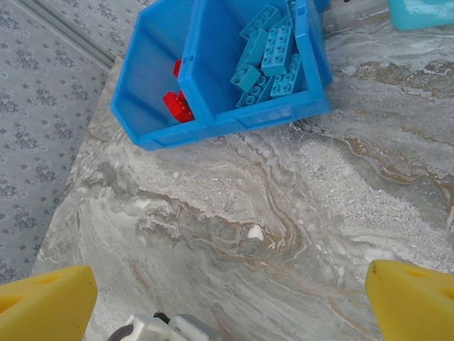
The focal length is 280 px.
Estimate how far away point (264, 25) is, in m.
0.420
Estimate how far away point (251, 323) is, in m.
0.301
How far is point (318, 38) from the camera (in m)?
0.313
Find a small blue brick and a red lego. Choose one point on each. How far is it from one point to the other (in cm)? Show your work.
Small blue brick: pixel (246, 74), depth ≈ 37.5 cm
Red lego: pixel (179, 108), depth ≈ 45.7 cm
Offset across the image ≈ 10.9 cm
Depth offset = 45.7 - 37.5 = 8.2 cm
Straight-line distance = √(offset across the image² + depth offset²) = √(10.9² + 8.2²) = 13.6 cm
